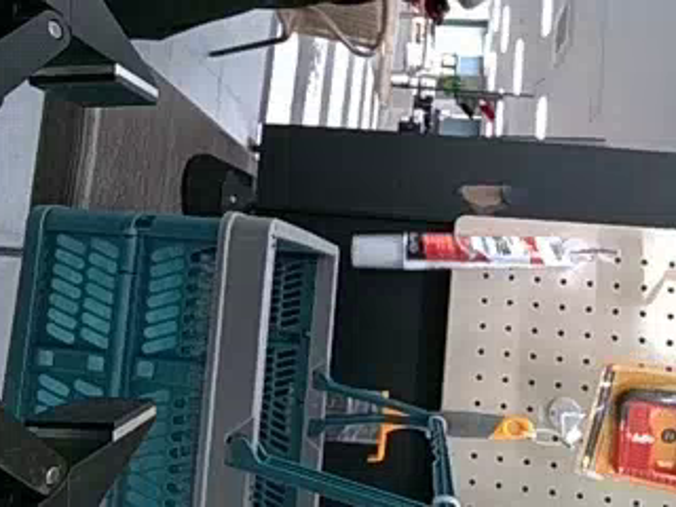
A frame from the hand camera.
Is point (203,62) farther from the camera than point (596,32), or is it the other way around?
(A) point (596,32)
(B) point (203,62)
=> A
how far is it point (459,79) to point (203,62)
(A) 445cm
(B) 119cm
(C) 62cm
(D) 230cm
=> D
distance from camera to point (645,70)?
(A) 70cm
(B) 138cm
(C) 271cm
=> C
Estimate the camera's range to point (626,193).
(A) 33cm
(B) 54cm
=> B
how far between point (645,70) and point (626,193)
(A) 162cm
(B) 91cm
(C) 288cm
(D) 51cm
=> C
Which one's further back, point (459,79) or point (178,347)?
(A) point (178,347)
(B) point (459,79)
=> B
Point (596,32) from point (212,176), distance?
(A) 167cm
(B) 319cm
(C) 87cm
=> B
